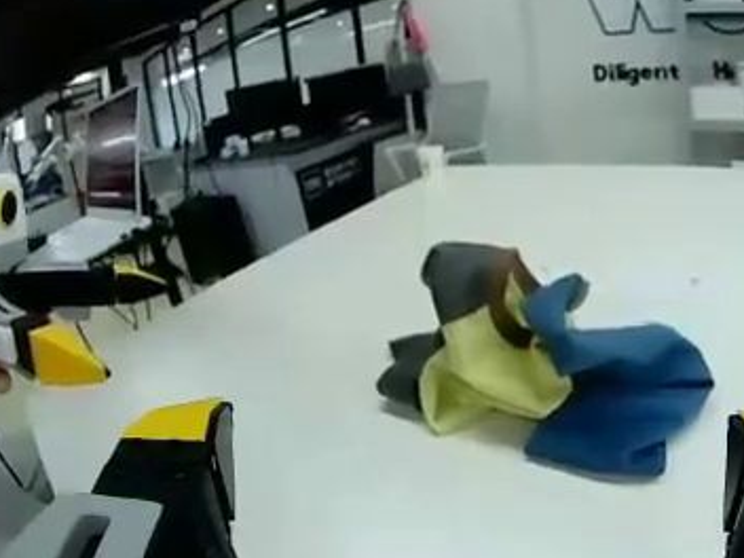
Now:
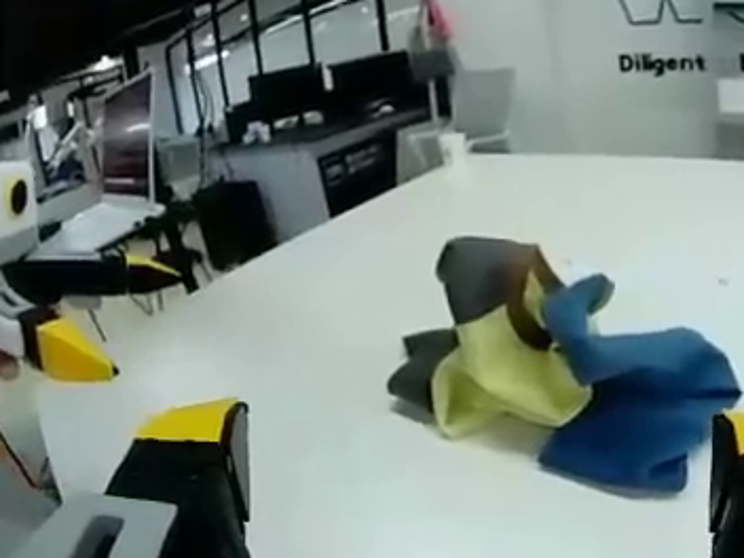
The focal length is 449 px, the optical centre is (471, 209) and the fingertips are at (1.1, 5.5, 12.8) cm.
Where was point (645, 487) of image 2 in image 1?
[627, 473]
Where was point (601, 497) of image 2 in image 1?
[585, 485]
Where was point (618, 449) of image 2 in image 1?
[598, 437]
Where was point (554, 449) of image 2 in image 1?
[539, 440]
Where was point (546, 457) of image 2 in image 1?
[531, 448]
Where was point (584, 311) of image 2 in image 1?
[562, 309]
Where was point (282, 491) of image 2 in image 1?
[271, 493]
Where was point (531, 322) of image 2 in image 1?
[512, 321]
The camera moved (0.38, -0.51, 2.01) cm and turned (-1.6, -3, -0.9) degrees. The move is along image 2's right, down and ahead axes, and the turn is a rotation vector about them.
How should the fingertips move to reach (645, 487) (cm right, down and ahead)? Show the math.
In image 1: (627, 473)
Lens distortion: too large to triangulate
Depth ≈ 23.7 cm
Right of the camera ≈ 11.4 cm
Down from the camera ≈ 18.2 cm
From the fingertips = (right, down, depth) − fingertips = (11.4, 18.2, 23.7) − (1.1, 5.5, 12.8) = (10.3, 12.7, 10.9) cm
Between the fingers? no
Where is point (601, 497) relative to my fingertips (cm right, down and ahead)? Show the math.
In image 1: (585, 485)
Lens distortion: too large to triangulate
Depth ≈ 24.4 cm
Right of the camera ≈ 8.6 cm
Down from the camera ≈ 19.1 cm
From the fingertips = (right, down, depth) − fingertips = (8.6, 19.1, 24.4) − (1.1, 5.5, 12.8) = (7.5, 13.6, 11.6) cm
Between the fingers? no
